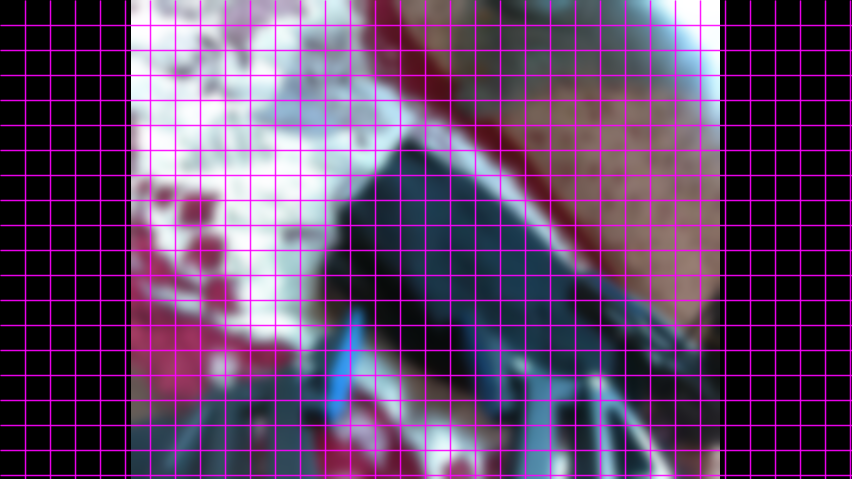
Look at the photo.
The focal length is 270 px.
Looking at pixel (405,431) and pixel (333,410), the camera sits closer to pixel (333,410).
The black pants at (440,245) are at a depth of 14.2 centimeters.
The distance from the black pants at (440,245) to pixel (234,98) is 22.6 centimeters.
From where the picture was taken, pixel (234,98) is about 17.3 centimeters away.
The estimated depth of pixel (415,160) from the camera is 17.0 centimeters.
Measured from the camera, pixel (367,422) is 10.3 centimeters away.
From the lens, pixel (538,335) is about 14.9 centimeters away.
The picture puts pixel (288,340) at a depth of 10.9 centimeters.
